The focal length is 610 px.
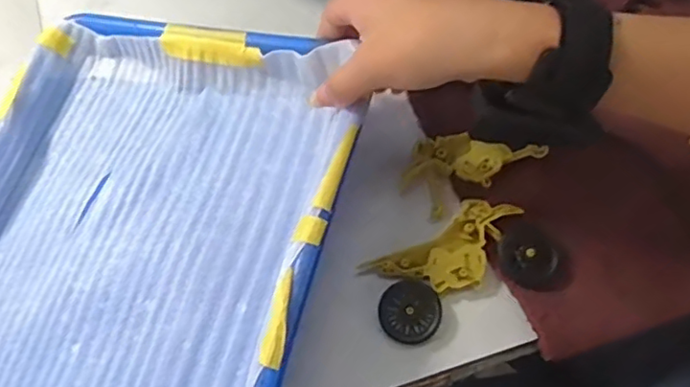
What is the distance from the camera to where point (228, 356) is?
34.1 cm

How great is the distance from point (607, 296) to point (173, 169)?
0.292 metres

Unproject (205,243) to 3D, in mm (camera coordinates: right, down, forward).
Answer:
(-84, 30, 368)

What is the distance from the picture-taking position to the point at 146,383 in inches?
13.42

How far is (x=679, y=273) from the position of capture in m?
0.386

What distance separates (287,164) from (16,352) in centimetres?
19.7

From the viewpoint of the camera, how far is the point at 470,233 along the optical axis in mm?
394

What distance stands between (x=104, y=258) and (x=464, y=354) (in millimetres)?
231

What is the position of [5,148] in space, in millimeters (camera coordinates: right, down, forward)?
(-226, -30, 403)

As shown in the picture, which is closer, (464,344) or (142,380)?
(142,380)

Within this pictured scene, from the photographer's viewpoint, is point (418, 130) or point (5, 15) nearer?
point (418, 130)

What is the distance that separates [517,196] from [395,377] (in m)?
0.145

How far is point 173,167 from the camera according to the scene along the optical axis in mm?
398

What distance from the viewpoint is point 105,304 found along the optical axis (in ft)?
1.191

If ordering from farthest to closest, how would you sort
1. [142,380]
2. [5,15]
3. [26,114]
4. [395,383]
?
[5,15] > [26,114] > [395,383] > [142,380]

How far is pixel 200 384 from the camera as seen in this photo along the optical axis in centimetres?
33.6

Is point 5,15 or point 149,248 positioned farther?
point 5,15

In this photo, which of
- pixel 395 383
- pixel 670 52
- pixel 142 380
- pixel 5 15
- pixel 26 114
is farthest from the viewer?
pixel 5 15

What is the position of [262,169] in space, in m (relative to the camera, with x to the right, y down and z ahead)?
(-0.053, -0.016, 0.388)

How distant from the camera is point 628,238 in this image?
1.305 ft

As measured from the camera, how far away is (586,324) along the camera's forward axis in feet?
1.220

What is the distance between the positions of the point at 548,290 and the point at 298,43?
0.225 meters

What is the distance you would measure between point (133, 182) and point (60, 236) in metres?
0.056
